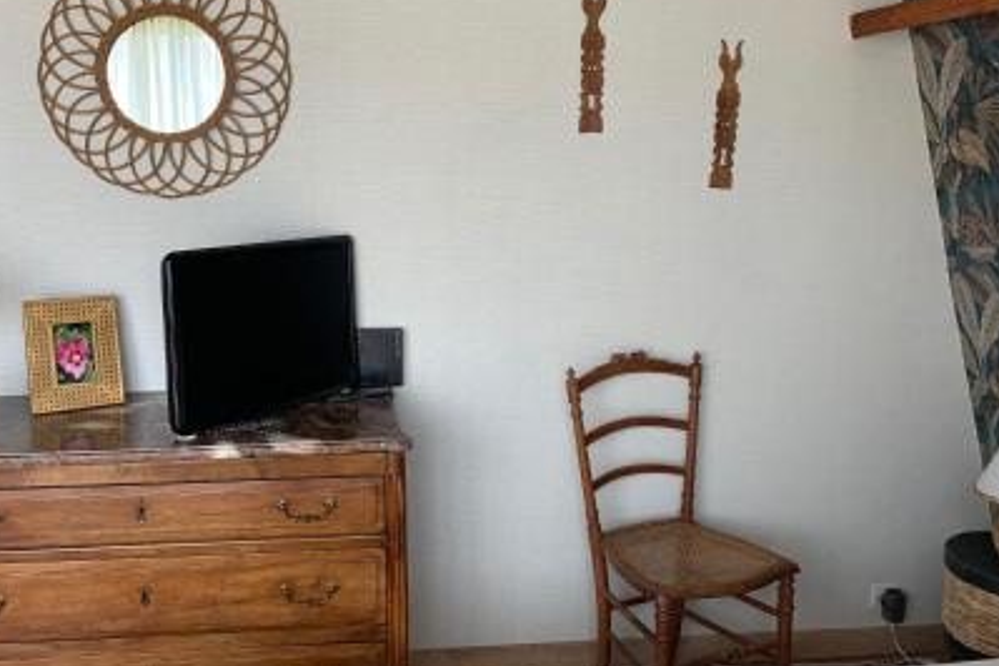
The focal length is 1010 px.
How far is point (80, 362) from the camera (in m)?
2.494
